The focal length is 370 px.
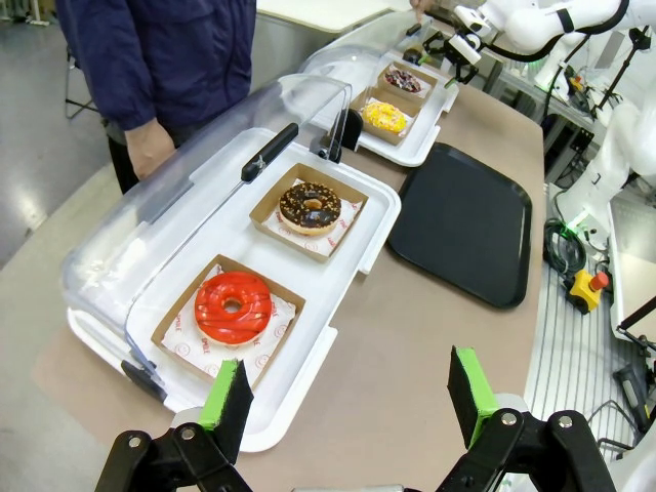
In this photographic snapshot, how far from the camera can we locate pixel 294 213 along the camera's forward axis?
0.537 metres

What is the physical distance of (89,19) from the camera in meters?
0.365

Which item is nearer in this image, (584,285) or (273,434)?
(273,434)

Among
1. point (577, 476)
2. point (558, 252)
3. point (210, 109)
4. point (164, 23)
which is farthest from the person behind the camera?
point (558, 252)

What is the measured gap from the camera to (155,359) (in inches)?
15.45

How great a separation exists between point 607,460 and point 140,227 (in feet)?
2.976

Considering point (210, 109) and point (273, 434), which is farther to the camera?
point (210, 109)

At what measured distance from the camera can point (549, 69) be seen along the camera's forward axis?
151.8cm

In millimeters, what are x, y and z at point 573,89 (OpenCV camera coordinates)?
(1388, -1024, 1677)

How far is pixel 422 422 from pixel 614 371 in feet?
1.982

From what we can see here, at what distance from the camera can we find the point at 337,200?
56.3 cm

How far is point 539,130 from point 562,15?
17.36 inches

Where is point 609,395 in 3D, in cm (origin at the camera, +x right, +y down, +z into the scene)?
(61.7, 29.2, 63.8)

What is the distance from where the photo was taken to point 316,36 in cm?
109.8

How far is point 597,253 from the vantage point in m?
0.870

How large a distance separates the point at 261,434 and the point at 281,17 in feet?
4.011

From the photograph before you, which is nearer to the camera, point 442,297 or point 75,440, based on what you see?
point 442,297

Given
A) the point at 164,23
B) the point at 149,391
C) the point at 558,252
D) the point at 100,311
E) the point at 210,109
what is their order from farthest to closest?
the point at 558,252 > the point at 210,109 > the point at 164,23 > the point at 149,391 > the point at 100,311

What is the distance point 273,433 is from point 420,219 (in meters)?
0.416

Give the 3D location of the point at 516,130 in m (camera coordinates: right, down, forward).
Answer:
(0.501, -0.374, 0.899)

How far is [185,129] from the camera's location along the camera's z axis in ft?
2.184

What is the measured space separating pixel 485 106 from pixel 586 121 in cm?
117.9

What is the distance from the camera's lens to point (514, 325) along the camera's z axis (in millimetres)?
538
